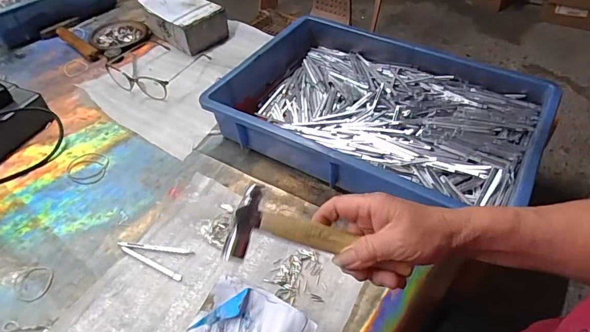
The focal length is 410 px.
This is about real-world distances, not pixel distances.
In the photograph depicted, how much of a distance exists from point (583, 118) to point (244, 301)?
1361 mm

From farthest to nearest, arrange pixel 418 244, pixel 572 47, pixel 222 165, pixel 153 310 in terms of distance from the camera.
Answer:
pixel 572 47
pixel 222 165
pixel 153 310
pixel 418 244

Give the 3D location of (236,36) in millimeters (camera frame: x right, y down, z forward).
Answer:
(-115, -257, 796)

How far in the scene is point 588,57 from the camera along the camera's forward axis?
1423 millimetres

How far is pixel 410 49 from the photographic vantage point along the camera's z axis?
2.116 ft

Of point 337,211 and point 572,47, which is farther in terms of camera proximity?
point 572,47

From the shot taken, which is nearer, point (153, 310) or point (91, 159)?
point (153, 310)

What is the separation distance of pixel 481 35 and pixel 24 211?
1.705 metres

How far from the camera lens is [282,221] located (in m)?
0.337

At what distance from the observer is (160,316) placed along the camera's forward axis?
43.6cm

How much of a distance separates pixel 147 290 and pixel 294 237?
0.212m

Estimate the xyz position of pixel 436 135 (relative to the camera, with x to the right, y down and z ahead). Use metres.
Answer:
(0.190, -0.042, 0.530)

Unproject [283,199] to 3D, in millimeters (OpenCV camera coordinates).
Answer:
(-15, 43, 536)

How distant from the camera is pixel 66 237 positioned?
509 millimetres

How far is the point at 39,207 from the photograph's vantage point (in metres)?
0.541

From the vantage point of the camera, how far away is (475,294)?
461mm

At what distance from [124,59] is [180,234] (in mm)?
428

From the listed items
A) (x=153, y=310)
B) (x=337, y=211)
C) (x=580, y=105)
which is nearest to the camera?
(x=337, y=211)

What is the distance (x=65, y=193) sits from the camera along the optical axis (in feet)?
1.832

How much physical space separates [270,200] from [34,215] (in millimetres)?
298

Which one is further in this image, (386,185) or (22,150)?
(22,150)

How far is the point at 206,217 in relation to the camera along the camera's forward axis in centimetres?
50.7

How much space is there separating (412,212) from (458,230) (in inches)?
1.52
